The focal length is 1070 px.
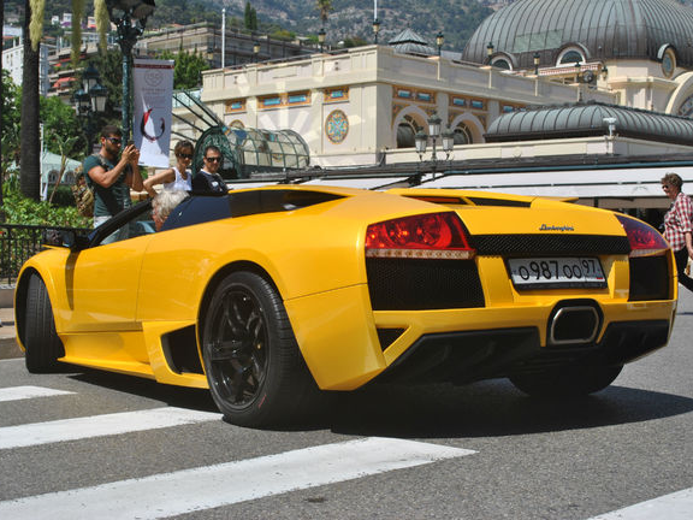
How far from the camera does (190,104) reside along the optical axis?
63440mm

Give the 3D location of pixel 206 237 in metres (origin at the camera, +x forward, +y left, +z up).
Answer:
(5.38, 0.71, 0.11)

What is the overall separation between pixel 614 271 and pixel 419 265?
113 cm

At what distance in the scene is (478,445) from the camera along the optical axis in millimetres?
4604

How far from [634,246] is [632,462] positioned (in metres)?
1.38

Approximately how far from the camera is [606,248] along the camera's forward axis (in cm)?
515

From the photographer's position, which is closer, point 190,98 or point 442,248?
point 442,248

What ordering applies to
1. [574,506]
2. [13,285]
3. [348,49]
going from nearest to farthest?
[574,506]
[13,285]
[348,49]

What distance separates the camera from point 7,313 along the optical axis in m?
11.1

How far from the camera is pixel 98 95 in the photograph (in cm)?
2327

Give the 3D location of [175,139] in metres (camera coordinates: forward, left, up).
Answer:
(64.09, 10.32, 7.28)

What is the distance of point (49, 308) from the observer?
22.6 ft

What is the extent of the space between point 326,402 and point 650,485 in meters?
1.56

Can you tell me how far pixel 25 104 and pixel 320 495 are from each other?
18.2 m

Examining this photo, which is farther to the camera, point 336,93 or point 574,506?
point 336,93

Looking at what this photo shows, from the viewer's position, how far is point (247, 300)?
5023 mm

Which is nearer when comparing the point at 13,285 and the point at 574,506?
the point at 574,506

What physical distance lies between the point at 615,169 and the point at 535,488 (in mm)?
28768

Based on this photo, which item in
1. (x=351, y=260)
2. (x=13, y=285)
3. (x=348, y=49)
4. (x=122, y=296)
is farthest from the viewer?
(x=348, y=49)

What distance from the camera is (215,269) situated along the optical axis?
5.17m

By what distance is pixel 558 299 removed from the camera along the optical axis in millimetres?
4803

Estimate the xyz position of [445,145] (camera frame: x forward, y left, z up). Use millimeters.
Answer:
(40384, -3754, 4346)

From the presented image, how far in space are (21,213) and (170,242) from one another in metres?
11.1
